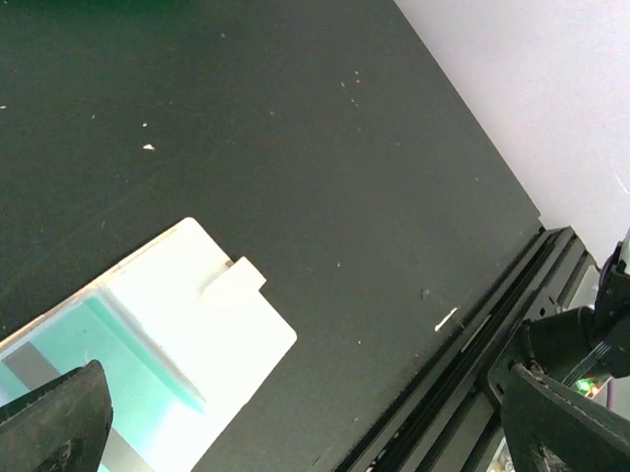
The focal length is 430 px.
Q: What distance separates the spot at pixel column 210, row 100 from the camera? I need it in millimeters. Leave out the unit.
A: 329
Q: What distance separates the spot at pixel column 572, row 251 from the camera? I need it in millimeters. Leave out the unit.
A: 617
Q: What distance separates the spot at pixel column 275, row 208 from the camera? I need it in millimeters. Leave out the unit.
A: 319
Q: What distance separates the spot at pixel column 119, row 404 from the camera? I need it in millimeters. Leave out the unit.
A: 196
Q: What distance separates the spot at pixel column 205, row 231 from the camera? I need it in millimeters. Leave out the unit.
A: 270
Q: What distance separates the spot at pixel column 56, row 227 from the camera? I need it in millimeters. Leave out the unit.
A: 221
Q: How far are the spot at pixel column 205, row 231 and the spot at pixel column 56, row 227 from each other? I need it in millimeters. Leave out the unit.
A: 83
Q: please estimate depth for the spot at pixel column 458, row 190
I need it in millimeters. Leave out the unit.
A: 500
